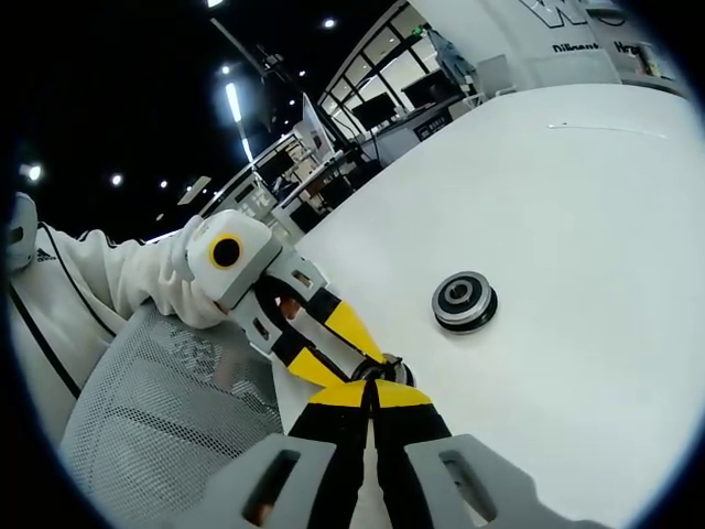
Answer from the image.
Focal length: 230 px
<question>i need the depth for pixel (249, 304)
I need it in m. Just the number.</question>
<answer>0.177</answer>
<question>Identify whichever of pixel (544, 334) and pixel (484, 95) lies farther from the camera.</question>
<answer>pixel (484, 95)</answer>
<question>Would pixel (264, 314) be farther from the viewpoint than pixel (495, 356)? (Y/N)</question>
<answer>Y</answer>
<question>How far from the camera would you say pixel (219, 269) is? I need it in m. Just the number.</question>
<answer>0.154</answer>
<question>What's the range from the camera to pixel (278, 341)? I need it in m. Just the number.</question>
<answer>0.152</answer>
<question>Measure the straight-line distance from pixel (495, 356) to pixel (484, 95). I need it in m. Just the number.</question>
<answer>2.506</answer>
